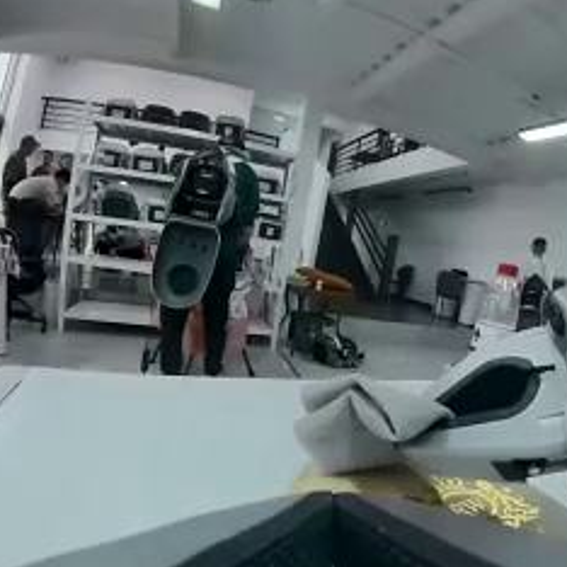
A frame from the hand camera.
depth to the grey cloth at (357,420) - 0.21 m
